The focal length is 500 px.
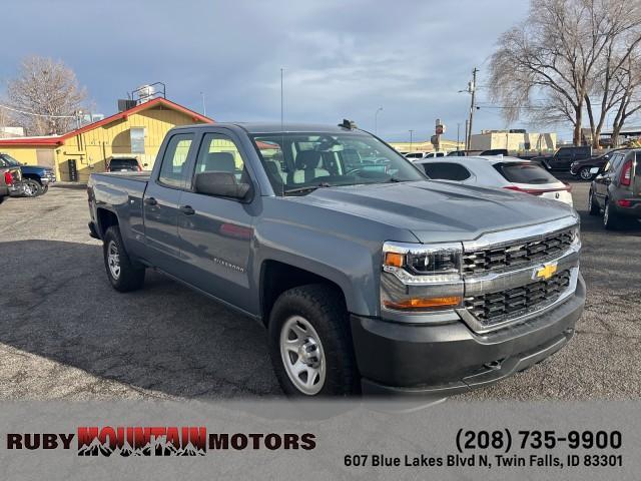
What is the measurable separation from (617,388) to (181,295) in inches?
175

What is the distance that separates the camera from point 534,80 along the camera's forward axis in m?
44.2

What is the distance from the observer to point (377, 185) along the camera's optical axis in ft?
12.1

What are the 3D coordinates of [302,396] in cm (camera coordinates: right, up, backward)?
(-11, -97, -311)

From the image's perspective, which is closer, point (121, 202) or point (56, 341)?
point (56, 341)

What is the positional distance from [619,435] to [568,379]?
70 centimetres

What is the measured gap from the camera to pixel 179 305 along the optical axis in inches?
217

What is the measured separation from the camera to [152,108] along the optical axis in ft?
105

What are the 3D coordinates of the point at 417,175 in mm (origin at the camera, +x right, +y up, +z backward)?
(822, 550, -4230)

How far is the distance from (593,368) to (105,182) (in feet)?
17.8

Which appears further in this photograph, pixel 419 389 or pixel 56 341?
pixel 56 341

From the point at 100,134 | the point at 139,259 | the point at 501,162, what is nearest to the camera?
the point at 139,259

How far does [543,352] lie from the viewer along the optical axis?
9.41ft

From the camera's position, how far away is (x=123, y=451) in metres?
2.90

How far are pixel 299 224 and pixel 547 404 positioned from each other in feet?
6.54

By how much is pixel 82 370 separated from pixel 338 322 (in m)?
2.34

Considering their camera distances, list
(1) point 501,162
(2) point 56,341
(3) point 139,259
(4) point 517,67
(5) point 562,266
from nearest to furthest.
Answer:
1. (5) point 562,266
2. (2) point 56,341
3. (3) point 139,259
4. (1) point 501,162
5. (4) point 517,67

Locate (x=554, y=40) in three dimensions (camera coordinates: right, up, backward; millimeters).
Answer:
(19566, 16717, -41594)

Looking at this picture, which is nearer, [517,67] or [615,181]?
[615,181]

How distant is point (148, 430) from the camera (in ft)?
10.1

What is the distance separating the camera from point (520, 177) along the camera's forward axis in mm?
7773

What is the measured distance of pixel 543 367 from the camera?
378 cm

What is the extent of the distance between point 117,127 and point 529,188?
3054cm
